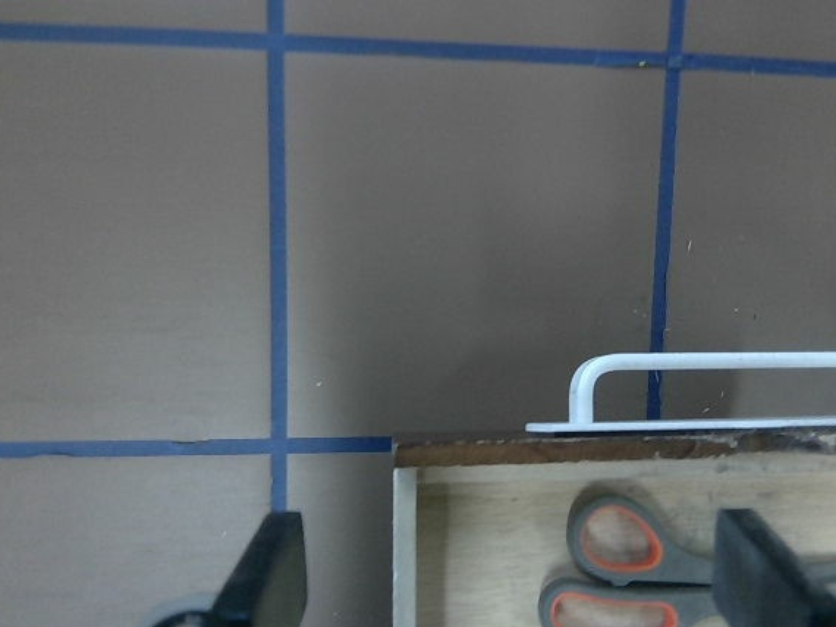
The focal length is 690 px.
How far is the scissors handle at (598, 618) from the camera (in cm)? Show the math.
Physical size ≈ 7.5 cm
Endpoints: (541, 615), (691, 625)
Size in pixels = √((691 − 541)² + (625 − 615)²) = 150 px
Distance from the camera = focal length × physical size ÷ size in pixels = 690 × 7.5 ÷ 150 = 34.5 cm
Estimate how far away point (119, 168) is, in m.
0.400
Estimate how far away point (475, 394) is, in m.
0.437
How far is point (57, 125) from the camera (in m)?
0.394
